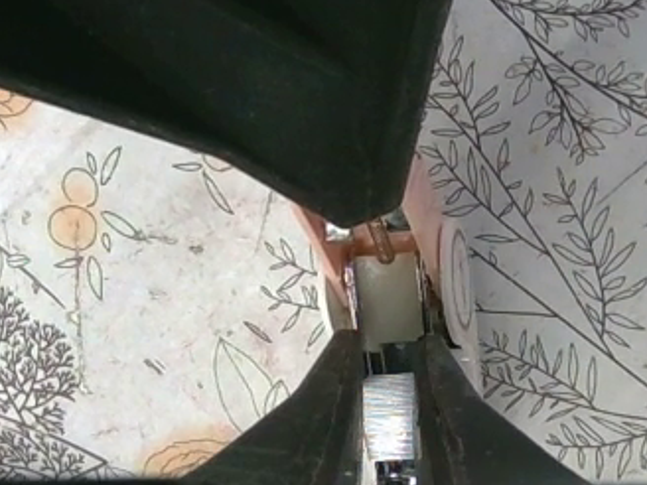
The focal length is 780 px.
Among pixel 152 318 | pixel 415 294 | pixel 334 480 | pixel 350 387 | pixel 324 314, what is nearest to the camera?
pixel 334 480

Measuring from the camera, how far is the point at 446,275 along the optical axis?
0.146 metres

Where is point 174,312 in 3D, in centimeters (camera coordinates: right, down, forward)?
(-3.6, 1.7, 19.0)

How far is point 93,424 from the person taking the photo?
0.199 m

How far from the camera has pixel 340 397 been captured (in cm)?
10.7

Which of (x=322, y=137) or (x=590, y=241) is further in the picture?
(x=590, y=241)

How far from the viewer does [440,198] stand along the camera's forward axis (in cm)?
17.2

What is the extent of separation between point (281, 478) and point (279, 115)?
1.71 inches

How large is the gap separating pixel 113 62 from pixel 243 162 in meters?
0.022

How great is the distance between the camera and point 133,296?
0.632ft

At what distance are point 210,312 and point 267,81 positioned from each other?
0.344 feet

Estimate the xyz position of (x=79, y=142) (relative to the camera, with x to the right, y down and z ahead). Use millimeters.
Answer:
(-58, -24, 191)

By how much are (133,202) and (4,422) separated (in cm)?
6.9

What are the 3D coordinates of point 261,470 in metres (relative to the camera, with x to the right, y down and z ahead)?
(-0.006, 0.024, 0.082)

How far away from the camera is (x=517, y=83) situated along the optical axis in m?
0.165

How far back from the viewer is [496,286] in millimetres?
171

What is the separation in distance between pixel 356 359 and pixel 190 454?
3.31 inches

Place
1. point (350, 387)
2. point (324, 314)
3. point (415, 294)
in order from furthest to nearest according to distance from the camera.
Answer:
1. point (324, 314)
2. point (415, 294)
3. point (350, 387)

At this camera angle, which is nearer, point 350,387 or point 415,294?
point 350,387

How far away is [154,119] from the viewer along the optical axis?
0.095 metres

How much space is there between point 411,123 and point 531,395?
0.311 feet

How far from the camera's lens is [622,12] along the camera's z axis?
159mm

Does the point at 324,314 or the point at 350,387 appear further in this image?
the point at 324,314
